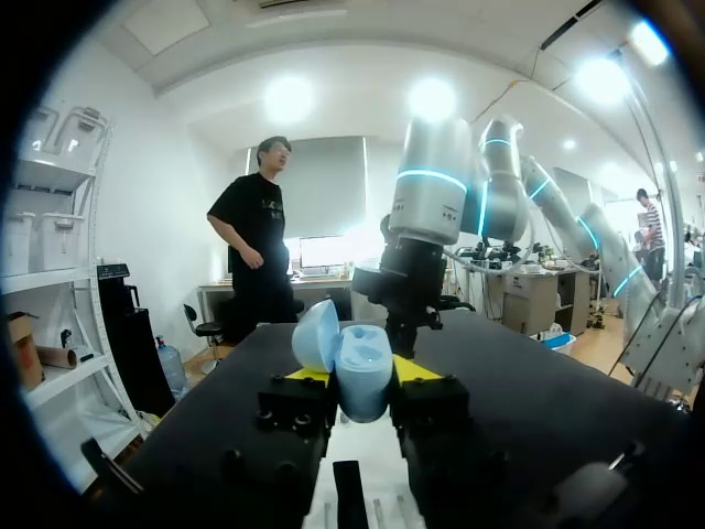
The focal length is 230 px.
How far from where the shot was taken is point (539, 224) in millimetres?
2546

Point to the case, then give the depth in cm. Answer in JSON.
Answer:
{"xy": [364, 371], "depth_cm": 8.7}

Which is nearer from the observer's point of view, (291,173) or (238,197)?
(238,197)

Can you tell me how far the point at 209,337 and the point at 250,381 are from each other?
2274 mm

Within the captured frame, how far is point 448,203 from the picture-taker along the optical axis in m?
0.255

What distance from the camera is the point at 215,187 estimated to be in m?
2.304

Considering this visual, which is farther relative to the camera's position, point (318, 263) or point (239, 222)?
point (318, 263)

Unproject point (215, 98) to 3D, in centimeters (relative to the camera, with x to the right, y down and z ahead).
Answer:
(-139.0, -161.2, 139.3)

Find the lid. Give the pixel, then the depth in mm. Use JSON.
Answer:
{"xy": [317, 336], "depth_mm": 89}

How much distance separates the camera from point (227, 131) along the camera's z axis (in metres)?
2.020

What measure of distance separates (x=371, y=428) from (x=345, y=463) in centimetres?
9.4

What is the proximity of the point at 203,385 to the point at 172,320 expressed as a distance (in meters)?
1.900

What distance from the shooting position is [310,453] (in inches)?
2.08

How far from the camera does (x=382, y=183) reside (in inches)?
108.87

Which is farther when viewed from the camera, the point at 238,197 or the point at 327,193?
the point at 327,193

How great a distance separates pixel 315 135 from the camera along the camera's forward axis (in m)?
2.571

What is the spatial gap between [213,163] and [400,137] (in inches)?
96.73

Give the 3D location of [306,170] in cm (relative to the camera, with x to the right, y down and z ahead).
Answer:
(-70.8, -125.5, 268.2)

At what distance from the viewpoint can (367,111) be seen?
2142mm
